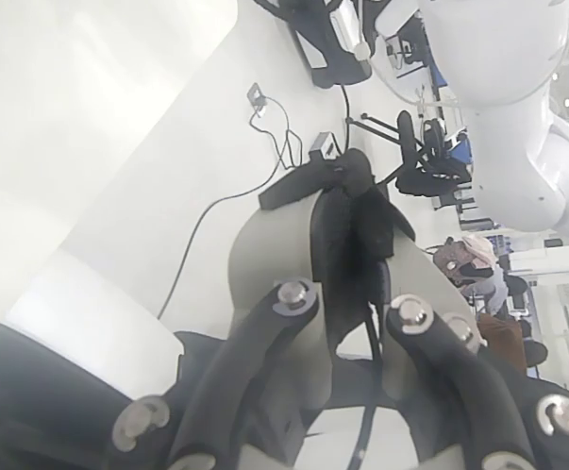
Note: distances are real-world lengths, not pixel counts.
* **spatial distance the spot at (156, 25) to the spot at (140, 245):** 96.7 cm
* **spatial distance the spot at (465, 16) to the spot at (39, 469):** 71.5 cm
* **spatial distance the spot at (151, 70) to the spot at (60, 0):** 7.9 cm
